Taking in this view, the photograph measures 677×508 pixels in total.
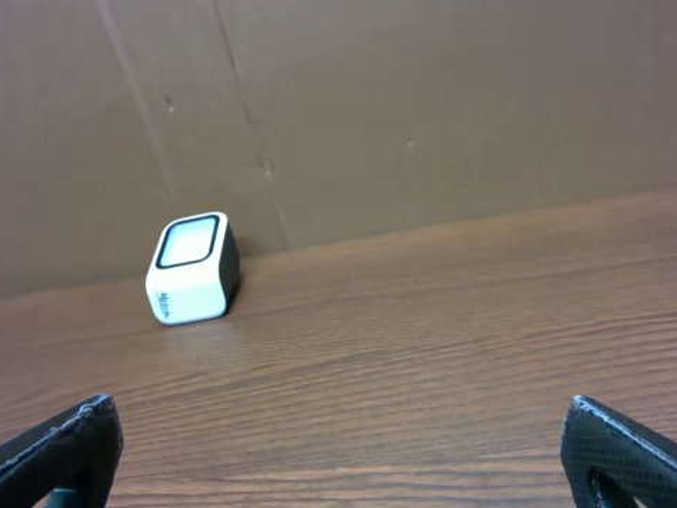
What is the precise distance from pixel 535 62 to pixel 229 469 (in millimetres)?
527

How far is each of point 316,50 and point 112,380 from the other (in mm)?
436

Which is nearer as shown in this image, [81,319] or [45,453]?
[45,453]

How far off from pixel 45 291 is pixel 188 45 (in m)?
0.460

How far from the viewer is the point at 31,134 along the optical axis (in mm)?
640

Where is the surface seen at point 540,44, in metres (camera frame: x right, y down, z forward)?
(0.232, -0.240, 0.520)

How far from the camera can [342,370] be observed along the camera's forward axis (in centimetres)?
40.0

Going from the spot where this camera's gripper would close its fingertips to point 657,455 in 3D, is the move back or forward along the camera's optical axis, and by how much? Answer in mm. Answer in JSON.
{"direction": "back", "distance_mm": 27}

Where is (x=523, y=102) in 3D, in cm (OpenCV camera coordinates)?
(22.4, -18.3, 54.9)

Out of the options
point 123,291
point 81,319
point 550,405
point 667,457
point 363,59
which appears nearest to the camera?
point 667,457

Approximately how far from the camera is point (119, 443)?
9.7 cm

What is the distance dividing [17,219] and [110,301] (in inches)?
8.78

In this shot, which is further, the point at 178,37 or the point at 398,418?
the point at 178,37

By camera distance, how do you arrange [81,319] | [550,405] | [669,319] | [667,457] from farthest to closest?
[81,319] → [669,319] → [550,405] → [667,457]

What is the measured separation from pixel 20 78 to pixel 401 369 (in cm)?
62.3

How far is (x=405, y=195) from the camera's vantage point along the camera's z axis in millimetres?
616

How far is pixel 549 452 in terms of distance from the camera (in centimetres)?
28.6

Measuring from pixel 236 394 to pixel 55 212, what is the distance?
0.483 m

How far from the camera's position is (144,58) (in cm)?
57.6

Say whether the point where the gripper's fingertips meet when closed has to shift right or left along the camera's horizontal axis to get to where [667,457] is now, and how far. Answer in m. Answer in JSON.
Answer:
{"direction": "right", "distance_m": 0.048}

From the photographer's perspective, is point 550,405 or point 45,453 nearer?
point 45,453

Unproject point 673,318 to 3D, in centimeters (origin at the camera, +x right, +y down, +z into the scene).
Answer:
(27.1, 5.2, 36.6)

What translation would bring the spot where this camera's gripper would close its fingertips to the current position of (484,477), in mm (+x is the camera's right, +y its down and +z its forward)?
(90, 103, 186)

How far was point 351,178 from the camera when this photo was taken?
0.614m

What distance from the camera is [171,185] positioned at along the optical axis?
649 millimetres

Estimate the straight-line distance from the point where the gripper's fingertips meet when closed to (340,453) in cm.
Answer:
25.0

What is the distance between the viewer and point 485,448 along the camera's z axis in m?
0.299
